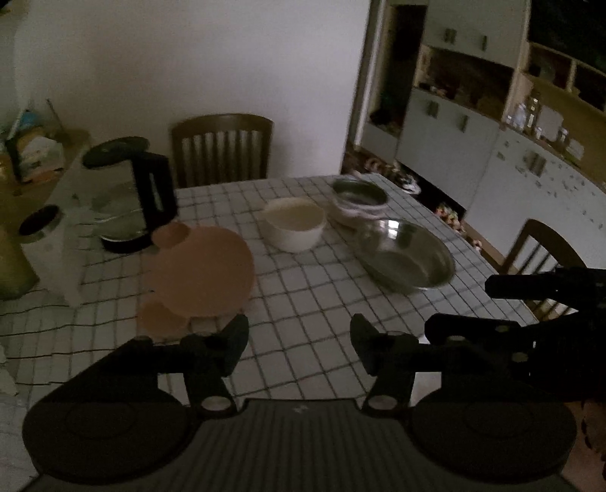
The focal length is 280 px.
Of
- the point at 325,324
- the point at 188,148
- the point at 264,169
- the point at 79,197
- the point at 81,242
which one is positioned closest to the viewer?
the point at 325,324

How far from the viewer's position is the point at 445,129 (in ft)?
6.659

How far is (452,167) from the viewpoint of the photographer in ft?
6.821

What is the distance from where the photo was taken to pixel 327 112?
1.296m

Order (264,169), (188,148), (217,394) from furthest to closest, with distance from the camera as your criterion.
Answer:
(264,169), (188,148), (217,394)

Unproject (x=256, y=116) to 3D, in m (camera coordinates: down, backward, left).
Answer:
(-0.598, -1.143, 0.192)

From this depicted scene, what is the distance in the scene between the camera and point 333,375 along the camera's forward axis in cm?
33.0

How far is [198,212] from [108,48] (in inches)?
35.77

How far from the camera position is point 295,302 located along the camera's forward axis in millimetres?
415

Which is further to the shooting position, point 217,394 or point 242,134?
point 242,134

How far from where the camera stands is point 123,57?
2.479ft

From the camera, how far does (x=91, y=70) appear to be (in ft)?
2.345

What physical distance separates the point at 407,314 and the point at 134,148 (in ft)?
1.679

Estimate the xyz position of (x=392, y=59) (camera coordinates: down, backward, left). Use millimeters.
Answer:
(-2080, -2434, -1006)

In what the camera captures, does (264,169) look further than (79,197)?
Yes

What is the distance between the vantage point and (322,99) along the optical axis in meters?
1.243

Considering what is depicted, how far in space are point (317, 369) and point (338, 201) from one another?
0.319 m

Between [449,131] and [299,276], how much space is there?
225.8 centimetres

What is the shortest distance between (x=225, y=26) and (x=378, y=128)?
231.7 cm

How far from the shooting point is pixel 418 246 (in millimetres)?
516

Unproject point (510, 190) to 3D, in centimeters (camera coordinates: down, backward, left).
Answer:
(-44.8, -161.2, -153.1)

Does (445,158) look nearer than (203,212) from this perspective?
No

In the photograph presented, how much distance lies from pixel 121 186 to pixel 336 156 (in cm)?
129.0
